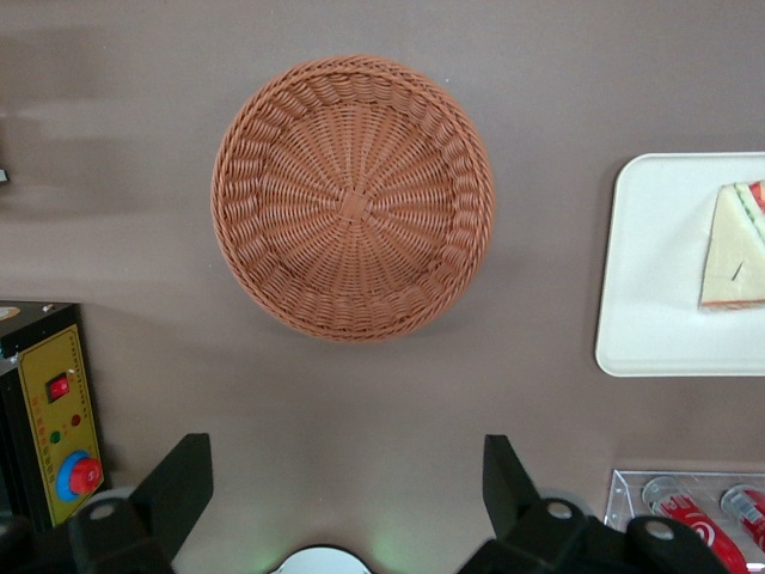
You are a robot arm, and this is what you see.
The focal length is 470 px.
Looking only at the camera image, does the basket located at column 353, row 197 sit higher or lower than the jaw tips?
Higher.
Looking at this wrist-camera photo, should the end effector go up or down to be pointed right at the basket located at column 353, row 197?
Up.
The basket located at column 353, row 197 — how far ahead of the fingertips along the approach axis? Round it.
Around 0.38 m.
